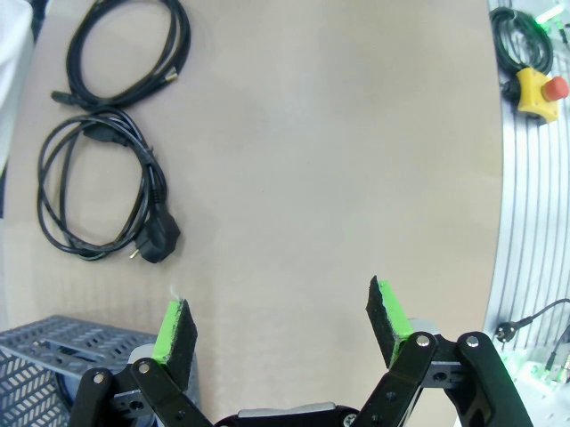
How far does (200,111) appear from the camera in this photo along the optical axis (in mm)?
300

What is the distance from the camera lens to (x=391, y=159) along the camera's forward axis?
29.8 centimetres

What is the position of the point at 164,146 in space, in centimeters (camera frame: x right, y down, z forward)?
(-12.1, -7.2, 30.1)

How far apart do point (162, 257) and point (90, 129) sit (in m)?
0.160

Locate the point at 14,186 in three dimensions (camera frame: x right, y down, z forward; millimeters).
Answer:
(-343, -41, 304)

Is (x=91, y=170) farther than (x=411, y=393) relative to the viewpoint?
Yes

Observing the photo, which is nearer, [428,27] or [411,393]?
[411,393]

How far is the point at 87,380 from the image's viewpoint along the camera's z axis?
0.080 metres

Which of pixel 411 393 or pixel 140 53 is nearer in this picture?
pixel 411 393

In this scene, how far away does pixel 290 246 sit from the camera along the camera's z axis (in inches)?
11.84

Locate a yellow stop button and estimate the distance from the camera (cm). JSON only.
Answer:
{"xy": [534, 88], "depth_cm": 37.8}

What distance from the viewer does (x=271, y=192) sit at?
30.0 centimetres

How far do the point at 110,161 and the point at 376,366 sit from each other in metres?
0.350

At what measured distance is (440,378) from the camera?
8.8cm

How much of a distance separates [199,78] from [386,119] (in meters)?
0.192

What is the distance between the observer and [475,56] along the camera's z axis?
29.5 cm

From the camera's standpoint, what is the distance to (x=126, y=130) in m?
0.285

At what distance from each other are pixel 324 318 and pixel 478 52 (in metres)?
0.346
